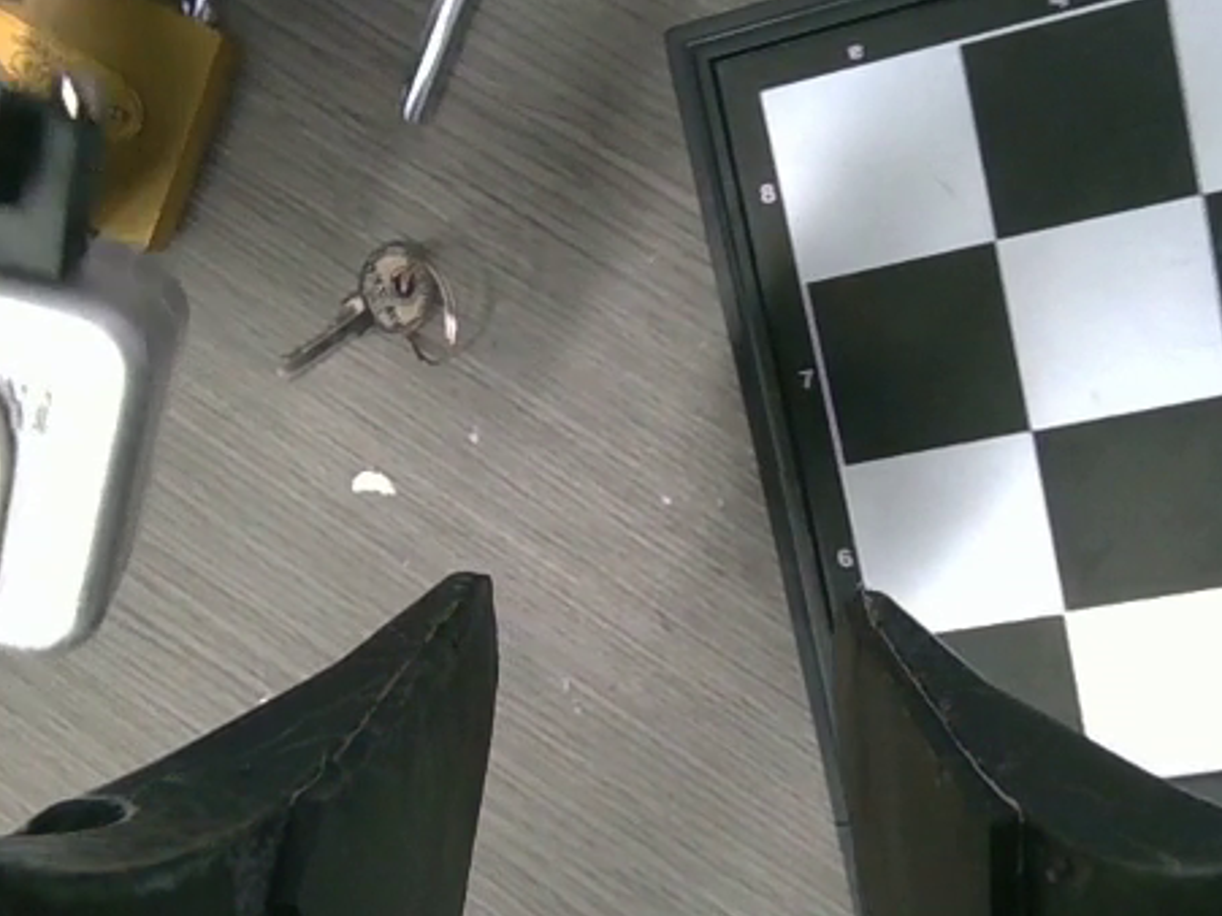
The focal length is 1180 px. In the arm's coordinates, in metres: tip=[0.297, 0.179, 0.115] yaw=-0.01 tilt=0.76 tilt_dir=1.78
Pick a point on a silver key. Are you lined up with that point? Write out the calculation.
Silver key: pixel (396, 307)
Spot straight below the gripper: (756, 501)
Error right in the picture ≈ -0.082 m
Error up in the picture ≈ 0.037 m
Picture right, in the arm's axes = (cos(yaw), sin(yaw)) = (cos(-0.01), sin(-0.01)) = (1.000, -0.010)
Picture up, in the arm's axes = (-sin(yaw), cos(yaw)) = (0.010, 1.000)
Move = error right × picture right + error up × picture up = -0.082 × (1.000, -0.010) + 0.037 × (0.010, 1.000) = (-0.082, 0.038) m
Target = tip + move = (0.297, 0.179) + (-0.082, 0.038) = (0.215, 0.217) m
Length of the move = √((-0.082)² + 0.038²) = 0.090 m
Lined up (within 0.02 m)? 0.090 ≥ 0.02, so no
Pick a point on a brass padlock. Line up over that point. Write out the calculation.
Brass padlock: pixel (85, 31)
Spot straight below the gripper: (756, 501)
Error right in the picture ≈ -0.141 m
Error up in the picture ≈ 0.095 m
Picture right, in the arm's axes = (cos(yaw), sin(yaw)) = (cos(-0.01), sin(-0.01)) = (1.000, -0.010)
Picture up, in the arm's axes = (-sin(yaw), cos(yaw)) = (0.010, 1.000)
Move = error right × picture right + error up × picture up = -0.141 × (1.000, -0.010) + 0.095 × (0.010, 1.000) = (-0.140, 0.096) m
Target = tip + move = (0.297, 0.179) + (-0.140, 0.096) = (0.157, 0.275) m
Length of the move = √((-0.140)² + 0.096²) = 0.170 m
Lined up before the move (within 0.02 m)? 0.170 ≥ 0.02, so no
